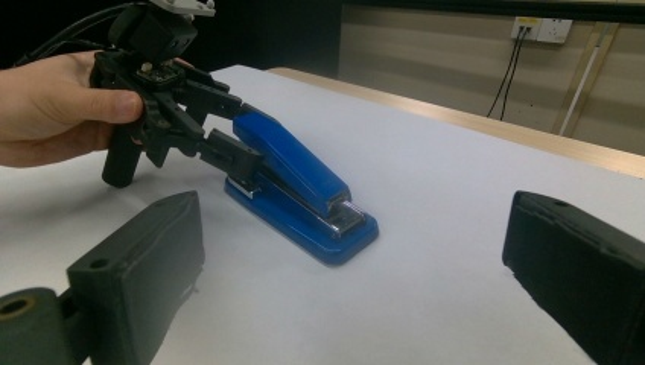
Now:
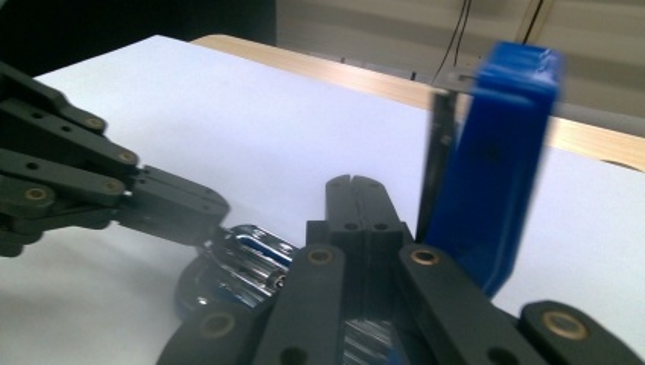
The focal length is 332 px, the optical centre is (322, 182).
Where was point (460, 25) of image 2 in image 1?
[508, 74]
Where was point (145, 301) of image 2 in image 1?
[204, 187]
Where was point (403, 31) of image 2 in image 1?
[455, 79]
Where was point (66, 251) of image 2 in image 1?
[166, 164]
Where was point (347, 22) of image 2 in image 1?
[403, 70]
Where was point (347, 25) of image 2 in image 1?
[403, 73]
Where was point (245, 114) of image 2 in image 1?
[287, 110]
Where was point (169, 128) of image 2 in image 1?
hidden
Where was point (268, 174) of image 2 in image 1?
hidden
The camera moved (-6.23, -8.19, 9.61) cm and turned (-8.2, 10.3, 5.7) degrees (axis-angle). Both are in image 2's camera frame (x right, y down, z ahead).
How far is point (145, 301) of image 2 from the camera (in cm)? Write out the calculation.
Same point in image 1: (204, 187)
Lens distortion: small
Corrected for the turn = (204, 187) rotated by (8.2, -10.3, -5.7) degrees = (129, 154)
Shift in y = 154 - 301 = -147 px
Pixels from centre = 154 - 182 = -28 px
Depth = (focal length * move down - pixels from centre * move ahead) / shift = (332 * (-8.19) - (-28) * 9.61) / (-147) = (-2719.08 - (-269.08)) / (-147) = -2450 / (-147) = 16.7 cm
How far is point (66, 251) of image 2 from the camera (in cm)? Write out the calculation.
Same point in image 1: (166, 164)
Lens distortion: small
Corrected for the turn = (166, 164) rotated by (8.2, -10.3, -5.7) degrees = (78, 132)
Shift in y = 132 - 251 = -119 px
Pixels from centre = 132 - 182 = -50 px
Depth = (focal length * move down - pixels from centre * move ahead) / shift = (332 * (-8.19) - (-50) * 9.61) / (-119) = (-2719.08 - (-480.5)) / (-119) = -2238.58 / (-119) = 18.8 cm
